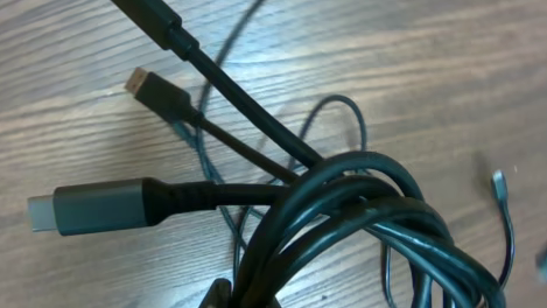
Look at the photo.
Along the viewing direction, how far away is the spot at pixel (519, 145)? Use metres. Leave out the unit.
0.342
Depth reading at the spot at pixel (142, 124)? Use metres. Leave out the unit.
0.274
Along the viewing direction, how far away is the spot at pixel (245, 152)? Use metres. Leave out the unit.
0.290
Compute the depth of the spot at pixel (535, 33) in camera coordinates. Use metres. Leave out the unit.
0.330
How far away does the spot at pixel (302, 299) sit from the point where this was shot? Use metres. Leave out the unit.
0.321
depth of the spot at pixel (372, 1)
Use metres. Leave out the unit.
0.297
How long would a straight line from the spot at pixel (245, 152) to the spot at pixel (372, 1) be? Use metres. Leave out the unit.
0.150
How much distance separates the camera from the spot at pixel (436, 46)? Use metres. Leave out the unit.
0.313
